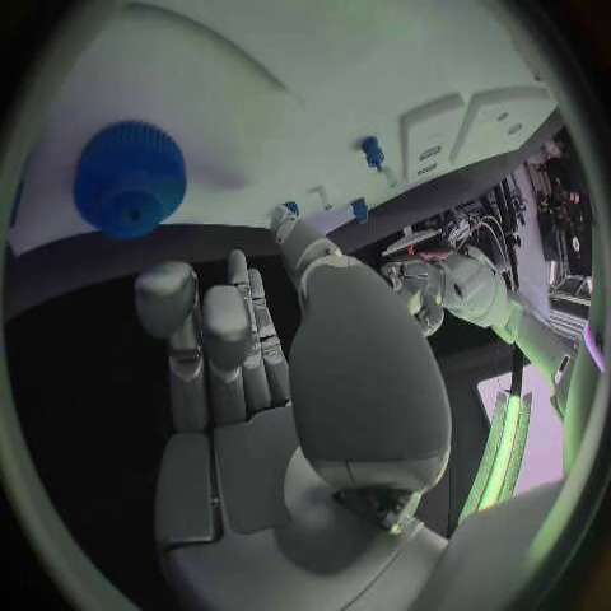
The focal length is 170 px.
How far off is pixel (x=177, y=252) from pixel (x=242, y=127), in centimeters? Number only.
15
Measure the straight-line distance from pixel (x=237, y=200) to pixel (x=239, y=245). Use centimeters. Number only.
10
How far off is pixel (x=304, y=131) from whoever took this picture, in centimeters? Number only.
9
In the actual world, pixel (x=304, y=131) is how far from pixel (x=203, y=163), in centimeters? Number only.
6
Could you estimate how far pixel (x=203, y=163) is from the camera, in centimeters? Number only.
8
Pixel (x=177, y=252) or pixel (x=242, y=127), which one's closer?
pixel (x=242, y=127)
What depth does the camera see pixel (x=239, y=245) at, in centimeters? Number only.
23
